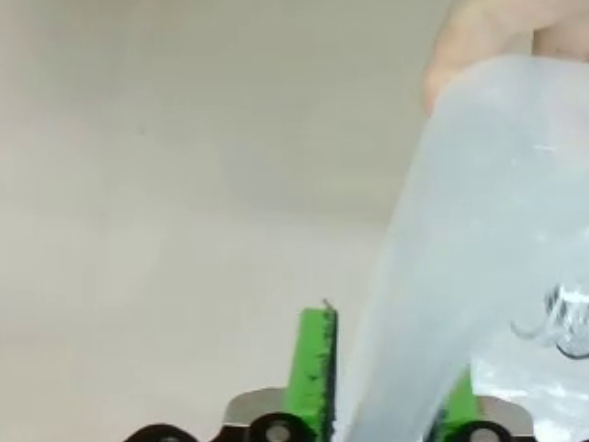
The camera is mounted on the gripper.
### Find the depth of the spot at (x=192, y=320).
446 millimeters.

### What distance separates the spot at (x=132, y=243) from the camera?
408 millimeters from the camera.

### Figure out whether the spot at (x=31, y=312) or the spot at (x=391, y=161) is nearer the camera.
The spot at (x=391, y=161) is in front.

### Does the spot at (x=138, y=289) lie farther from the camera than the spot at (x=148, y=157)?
yes

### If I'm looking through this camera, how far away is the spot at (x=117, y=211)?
Looks like 395 millimeters.

